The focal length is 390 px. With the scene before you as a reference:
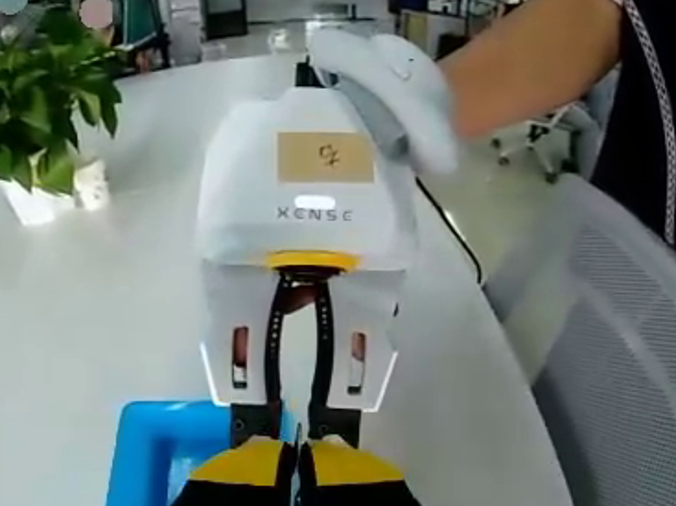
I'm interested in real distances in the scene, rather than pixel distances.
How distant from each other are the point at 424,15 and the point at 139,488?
191.65 inches

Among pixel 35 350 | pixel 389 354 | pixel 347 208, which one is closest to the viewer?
pixel 347 208

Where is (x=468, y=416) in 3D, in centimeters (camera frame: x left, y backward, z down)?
(-11.3, -29.4, 13.5)

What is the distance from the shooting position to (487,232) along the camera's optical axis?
1735mm

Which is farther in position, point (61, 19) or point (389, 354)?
point (61, 19)

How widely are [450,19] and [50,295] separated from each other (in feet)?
15.851

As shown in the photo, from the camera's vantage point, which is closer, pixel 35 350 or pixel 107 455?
pixel 107 455

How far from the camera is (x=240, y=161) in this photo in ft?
0.325

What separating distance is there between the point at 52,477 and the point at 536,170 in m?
2.641

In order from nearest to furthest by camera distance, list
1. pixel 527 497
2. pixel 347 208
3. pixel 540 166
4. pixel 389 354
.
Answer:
pixel 347 208
pixel 389 354
pixel 527 497
pixel 540 166

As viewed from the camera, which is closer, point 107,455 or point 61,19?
point 107,455

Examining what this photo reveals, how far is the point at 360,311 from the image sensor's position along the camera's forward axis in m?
0.161

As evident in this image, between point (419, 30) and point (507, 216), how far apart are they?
3.240 metres

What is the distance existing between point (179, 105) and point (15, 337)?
809 millimetres

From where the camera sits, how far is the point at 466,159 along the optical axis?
7.703 ft

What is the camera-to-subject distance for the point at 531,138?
234.1 centimetres

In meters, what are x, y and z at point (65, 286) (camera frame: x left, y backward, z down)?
(0.339, -0.399, 0.040)

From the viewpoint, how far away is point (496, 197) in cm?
198.7

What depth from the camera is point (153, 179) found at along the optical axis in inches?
24.07

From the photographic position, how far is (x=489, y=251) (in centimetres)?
163.2

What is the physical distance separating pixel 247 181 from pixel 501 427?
0.297 meters

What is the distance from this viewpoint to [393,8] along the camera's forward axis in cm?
437.4

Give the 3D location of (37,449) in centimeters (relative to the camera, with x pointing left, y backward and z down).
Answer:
(26.0, -23.4, 17.5)
